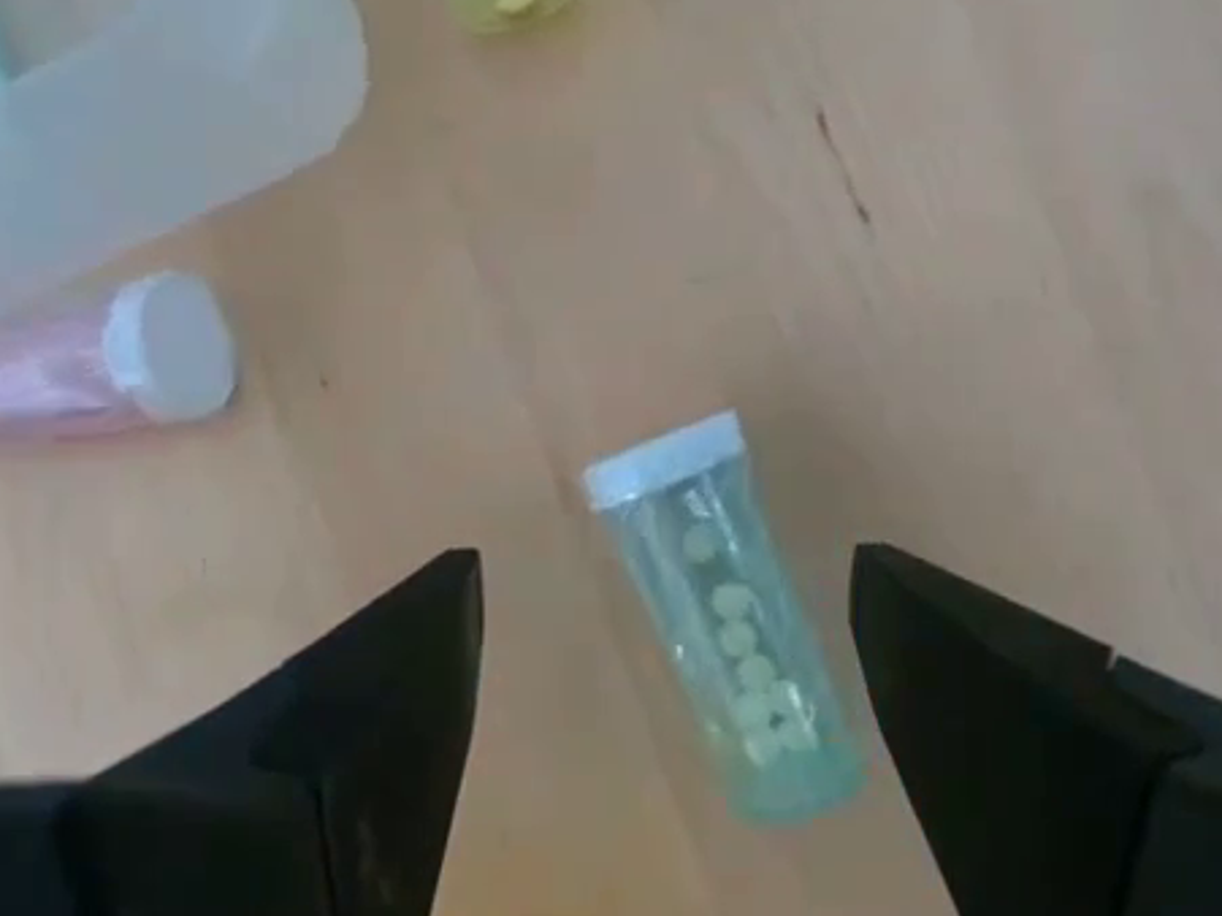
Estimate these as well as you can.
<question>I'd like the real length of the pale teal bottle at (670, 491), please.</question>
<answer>around 0.062 metres</answer>
